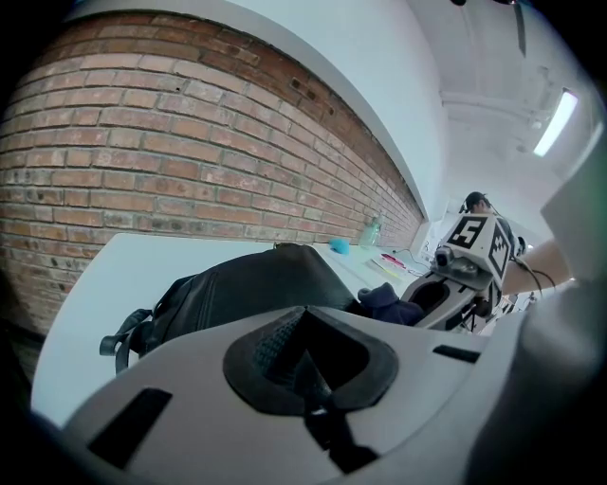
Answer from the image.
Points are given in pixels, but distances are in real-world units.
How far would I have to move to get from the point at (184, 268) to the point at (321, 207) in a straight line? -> 0.599 m.
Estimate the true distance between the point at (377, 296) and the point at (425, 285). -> 0.096 m.
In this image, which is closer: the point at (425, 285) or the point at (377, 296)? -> The point at (377, 296).
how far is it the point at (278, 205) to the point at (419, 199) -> 1.677 m.
